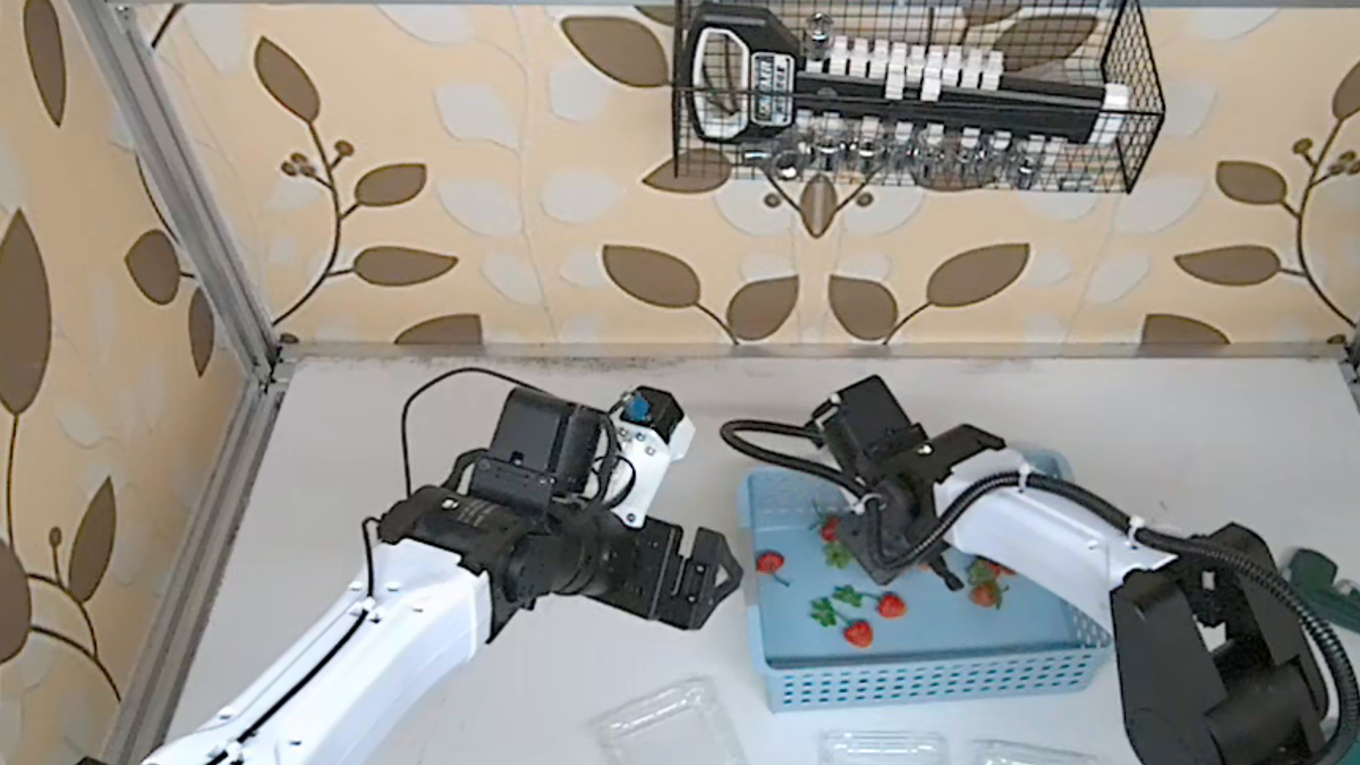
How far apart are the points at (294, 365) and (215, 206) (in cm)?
18.9
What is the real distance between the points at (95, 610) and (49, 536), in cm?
8.5
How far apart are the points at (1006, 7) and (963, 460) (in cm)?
41.0
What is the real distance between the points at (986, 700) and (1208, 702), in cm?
35.6
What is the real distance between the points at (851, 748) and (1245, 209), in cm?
65.1
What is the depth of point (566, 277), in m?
1.20
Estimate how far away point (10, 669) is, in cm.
87.3
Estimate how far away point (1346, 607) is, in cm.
102.0
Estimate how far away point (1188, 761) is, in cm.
61.0
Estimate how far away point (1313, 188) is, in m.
1.12
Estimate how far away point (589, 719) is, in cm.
95.4
